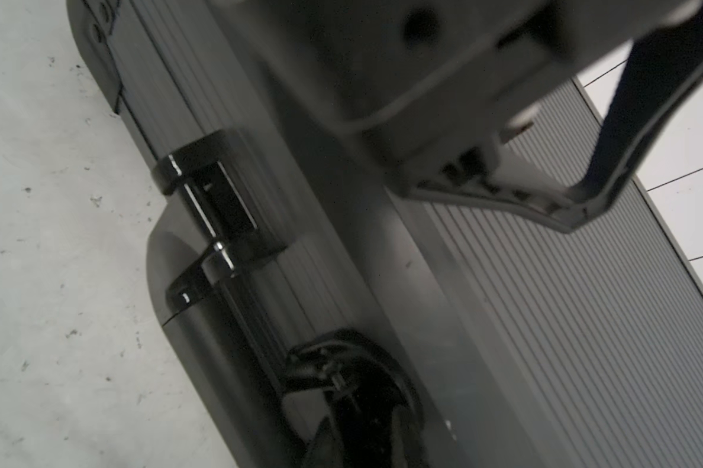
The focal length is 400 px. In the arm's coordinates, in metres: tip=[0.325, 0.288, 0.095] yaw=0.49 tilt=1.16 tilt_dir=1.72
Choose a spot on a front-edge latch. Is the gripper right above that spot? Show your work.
Front-edge latch: pixel (342, 361)
Spot straight below the gripper: (370, 433)
Error right in the picture: about -0.011 m
Error up in the picture: about 0.013 m
Picture right, in the arm's axes = (cos(yaw), sin(yaw)) = (cos(0.49), sin(0.49)) = (0.882, 0.471)
Picture up, in the arm's axes = (-sin(yaw), cos(yaw)) = (-0.471, 0.882)
Move = error right * picture right + error up * picture up = -0.011 * (0.882, 0.471) + 0.013 * (-0.471, 0.882) = (-0.016, 0.006) m
Target = tip + move = (0.325, 0.288) + (-0.016, 0.006) = (0.309, 0.294) m
Length of the move = sqrt((-0.016)^2 + 0.006^2) = 0.017 m
Lined up (within 0.02 m)? 0.017 < 0.02, so yes
